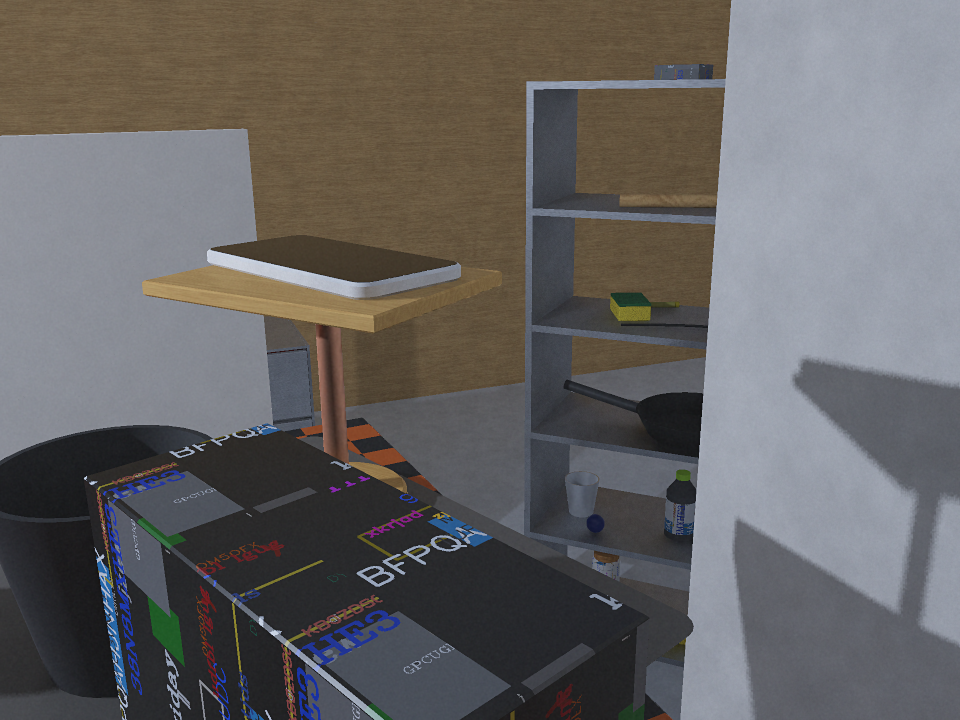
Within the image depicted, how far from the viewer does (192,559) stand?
0.750 ft

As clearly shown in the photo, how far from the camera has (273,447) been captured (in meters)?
0.300

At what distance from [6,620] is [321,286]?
202 millimetres

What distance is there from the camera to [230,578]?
219 mm

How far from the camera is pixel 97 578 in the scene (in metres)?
0.308

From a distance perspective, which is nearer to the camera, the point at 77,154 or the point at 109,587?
the point at 109,587

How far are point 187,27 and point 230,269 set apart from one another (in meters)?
2.655

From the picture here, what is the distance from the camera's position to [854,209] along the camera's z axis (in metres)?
0.599

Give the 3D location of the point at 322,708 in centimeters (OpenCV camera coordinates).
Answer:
(-3.4, 7.5, 18.7)

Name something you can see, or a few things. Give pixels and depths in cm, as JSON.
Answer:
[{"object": "phone", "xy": [335, 266], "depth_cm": 43.1}]

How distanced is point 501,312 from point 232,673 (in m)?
3.271

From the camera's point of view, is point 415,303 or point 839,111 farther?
point 839,111

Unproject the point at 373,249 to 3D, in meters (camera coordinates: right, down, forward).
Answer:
(-0.058, -0.061, 0.476)

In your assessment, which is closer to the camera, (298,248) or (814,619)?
(298,248)

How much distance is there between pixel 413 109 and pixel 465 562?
3.060 m

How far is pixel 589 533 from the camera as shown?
1879mm

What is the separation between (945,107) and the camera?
52.9 cm

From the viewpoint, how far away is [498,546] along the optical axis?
233 mm
